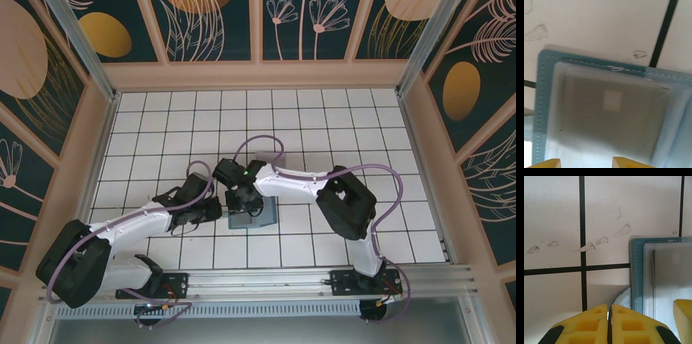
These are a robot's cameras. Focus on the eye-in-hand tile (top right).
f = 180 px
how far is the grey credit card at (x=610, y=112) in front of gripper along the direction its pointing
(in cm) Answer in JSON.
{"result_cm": 2.0}
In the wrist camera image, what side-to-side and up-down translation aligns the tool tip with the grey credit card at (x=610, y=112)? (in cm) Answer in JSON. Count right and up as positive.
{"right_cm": 1.4, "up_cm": 2.1}
